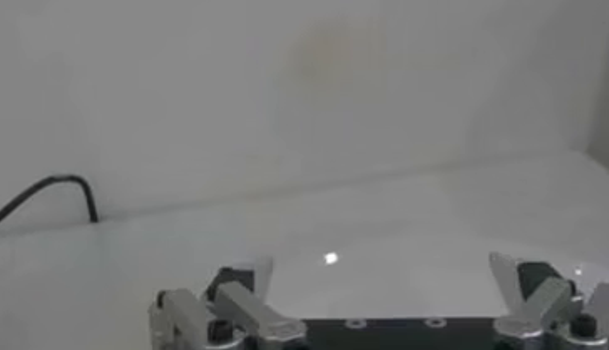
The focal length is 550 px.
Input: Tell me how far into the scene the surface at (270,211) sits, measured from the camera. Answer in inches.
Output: about 21.8 in
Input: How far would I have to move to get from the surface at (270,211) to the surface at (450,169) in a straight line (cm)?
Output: about 19.9 cm
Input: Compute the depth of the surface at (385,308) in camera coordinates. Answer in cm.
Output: about 37.5 cm
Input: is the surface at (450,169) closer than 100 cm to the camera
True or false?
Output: true
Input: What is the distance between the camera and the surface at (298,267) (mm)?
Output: about 427 mm
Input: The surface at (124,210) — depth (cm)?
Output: about 59.3 cm
